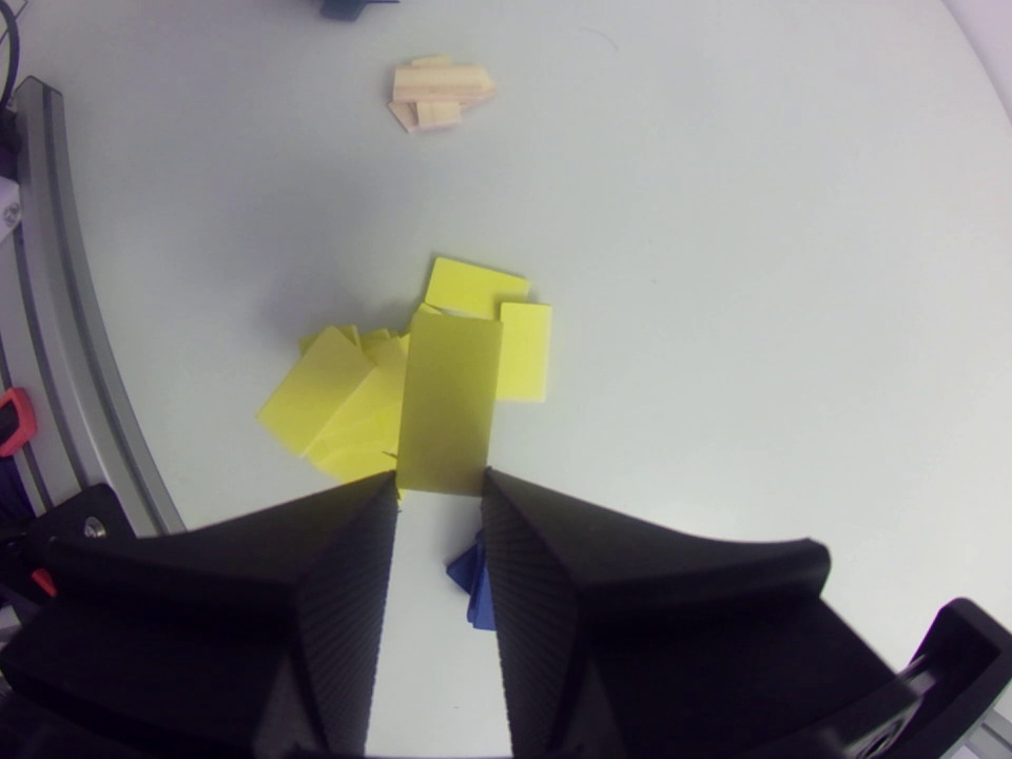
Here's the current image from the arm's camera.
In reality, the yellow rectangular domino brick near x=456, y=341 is 1 inch wide.
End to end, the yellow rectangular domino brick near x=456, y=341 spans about 2 inches.
